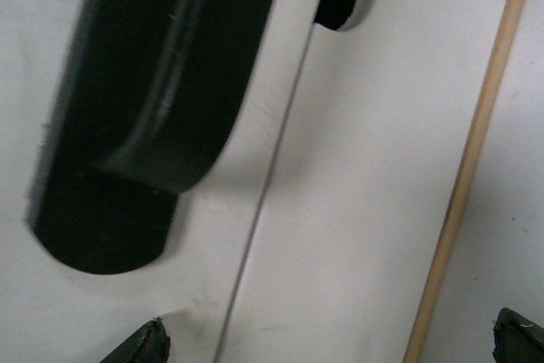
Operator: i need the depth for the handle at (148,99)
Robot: 6.6 centimetres
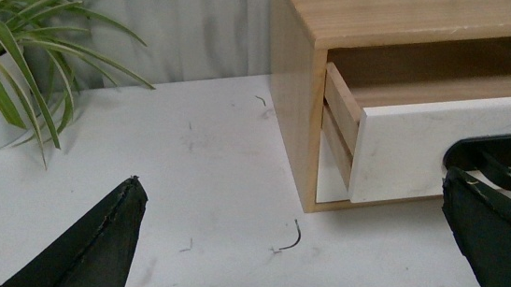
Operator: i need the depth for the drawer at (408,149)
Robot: 24.5 centimetres
